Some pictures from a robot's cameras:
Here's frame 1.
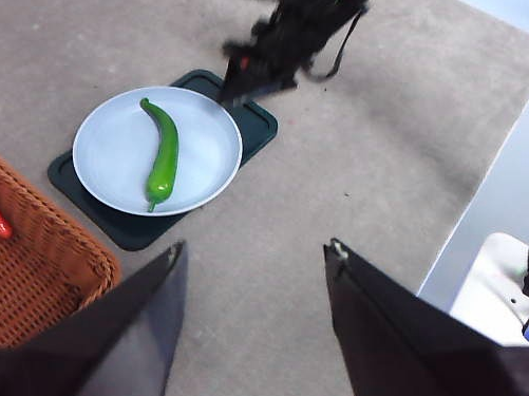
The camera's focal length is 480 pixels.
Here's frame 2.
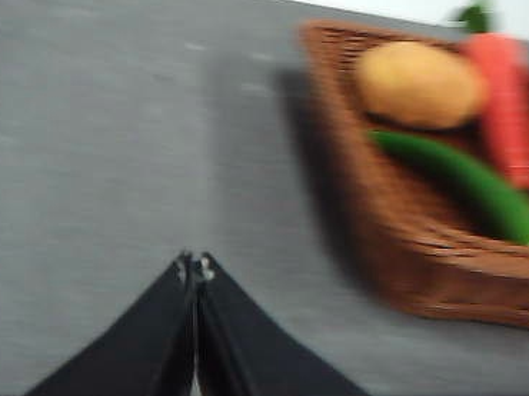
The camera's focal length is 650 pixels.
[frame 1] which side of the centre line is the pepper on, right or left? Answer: left
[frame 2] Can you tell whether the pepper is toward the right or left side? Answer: right
